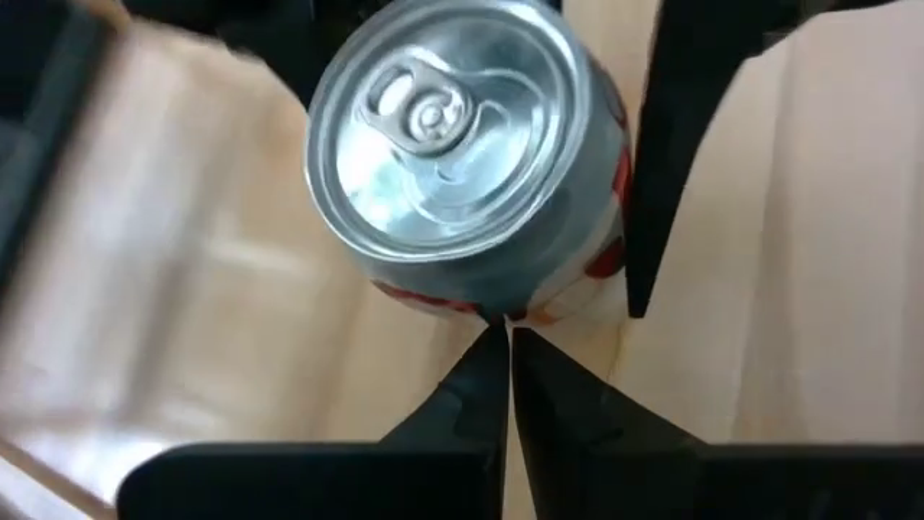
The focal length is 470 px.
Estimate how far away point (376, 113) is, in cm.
10.0
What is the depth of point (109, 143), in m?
0.38
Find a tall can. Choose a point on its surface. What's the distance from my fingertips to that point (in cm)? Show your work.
Where the fingertips would meet: pixel (509, 346), depth ~ 11.0 cm
Tall can: pixel (467, 152), depth ~ 9.5 cm
Forward = object depth - fingertip depth = 9.5 - 11.0 = -1.5 cm
Right of the fingertips ~ -1.0 cm
Down from the fingertips ~ -4.2 cm
Total distance = sqrt(forward**2 + right**2 + down**2) = sqrt((-1.5)**2 + (-1.0)**2 + (-4.2)**2) = 4.6 cm
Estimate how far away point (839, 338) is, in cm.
16.8
